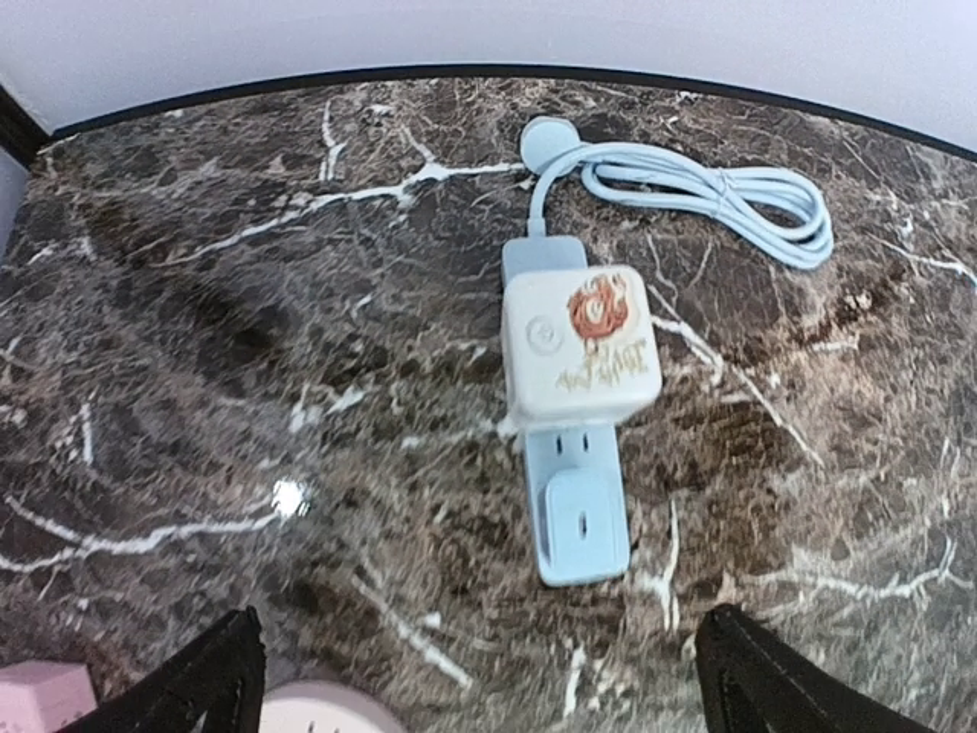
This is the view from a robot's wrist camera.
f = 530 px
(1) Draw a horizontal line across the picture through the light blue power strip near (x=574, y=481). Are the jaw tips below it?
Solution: Yes.
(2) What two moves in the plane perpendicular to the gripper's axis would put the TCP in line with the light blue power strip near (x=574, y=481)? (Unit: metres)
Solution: You'd move 0.042 m to the right and 0.056 m down.
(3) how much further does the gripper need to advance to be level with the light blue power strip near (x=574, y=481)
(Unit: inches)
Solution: Roughly 5.2 in.
